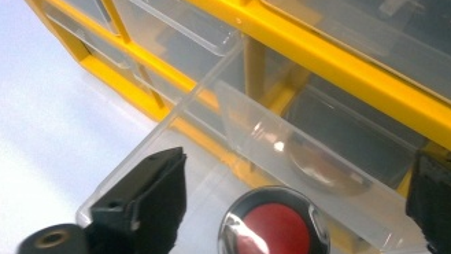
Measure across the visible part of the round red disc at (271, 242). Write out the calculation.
Real size ≈ 4.0 cm
Opposite edges: (237, 242), (309, 242)
Size in the image = 309 - 237 = 72 px
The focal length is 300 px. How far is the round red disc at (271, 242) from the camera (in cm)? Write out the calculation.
Depth = focal length × real size / size in the image = 300 × 4.0 / 72 = 16.7 cm
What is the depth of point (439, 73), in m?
0.102
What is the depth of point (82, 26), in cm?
25.7
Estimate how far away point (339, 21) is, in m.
0.109
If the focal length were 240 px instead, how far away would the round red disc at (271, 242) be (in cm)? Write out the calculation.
Depth = focal length × real size / size in the image = 240 × 4.0 / 72 = 13.3 cm
